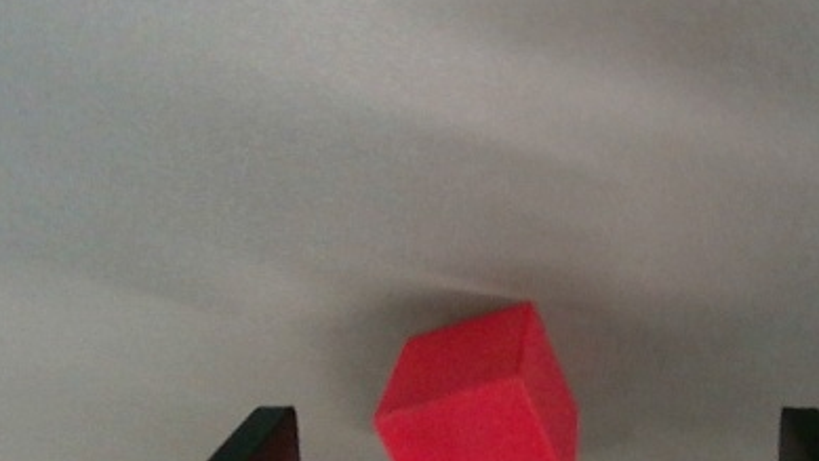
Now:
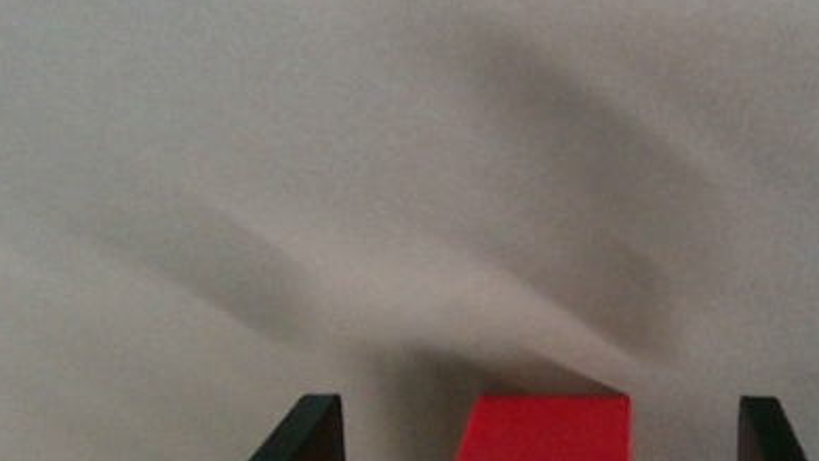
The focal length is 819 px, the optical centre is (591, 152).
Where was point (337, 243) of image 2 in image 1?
[224, 252]
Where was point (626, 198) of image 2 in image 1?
[437, 142]
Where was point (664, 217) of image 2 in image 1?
[473, 148]
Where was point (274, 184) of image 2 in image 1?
[158, 219]
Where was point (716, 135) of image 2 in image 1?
[489, 66]
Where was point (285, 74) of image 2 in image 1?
[135, 126]
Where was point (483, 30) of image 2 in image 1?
[275, 40]
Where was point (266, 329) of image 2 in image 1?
[193, 344]
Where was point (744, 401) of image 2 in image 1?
on the gripper
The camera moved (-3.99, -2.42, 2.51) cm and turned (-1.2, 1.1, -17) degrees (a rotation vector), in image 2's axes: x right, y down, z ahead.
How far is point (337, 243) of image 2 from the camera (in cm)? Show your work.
In image 1: (224, 252)
Lens distortion: small
Corrected for the turn = (224, 252) rotated by (1.2, -1.1, 17) degrees = (195, 121)
Disparity in x = 195 - 337 = -142 px
Pixels from centre = 195 - 591 = -396 px
Depth = (focal length * move right - pixels from centre * move ahead) / disparity = (819 * (-3.99) - (-396) * 2.51) / (-142) = (-3267.81 - (-993.96)) / (-142) = -2273.85 / (-142) = 16.0 cm
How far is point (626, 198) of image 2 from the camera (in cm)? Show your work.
In image 1: (437, 142)
Lens distortion: small
Corrected for the turn = (437, 142) rotated by (1.2, -1.1, 17) degrees = (433, 78)
Disparity in x = 433 - 626 = -193 px
Pixels from centre = 433 - 591 = -158 px
Depth = (focal length * move right - pixels from centre * move ahead) / disparity = (819 * (-3.99) - (-158) * 2.51) / (-193) = (-3267.81 - (-396.58)) / (-193) = -2871.23 / (-193) = 14.9 cm
